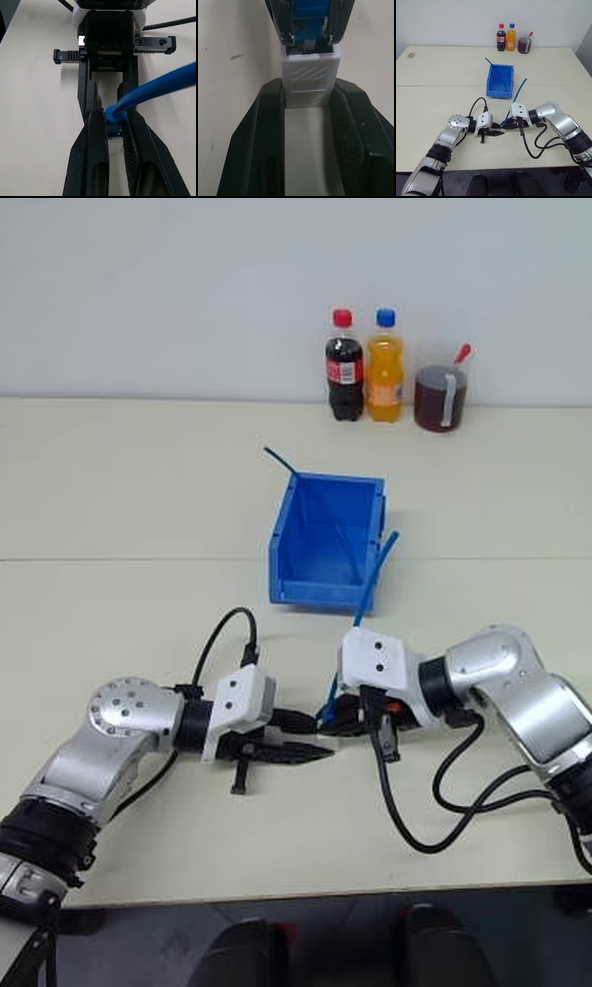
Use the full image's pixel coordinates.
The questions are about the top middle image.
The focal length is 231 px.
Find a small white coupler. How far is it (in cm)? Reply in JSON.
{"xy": [310, 77], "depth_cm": 8.0}
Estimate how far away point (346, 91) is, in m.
0.08
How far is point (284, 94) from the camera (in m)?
0.09
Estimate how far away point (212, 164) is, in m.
0.09
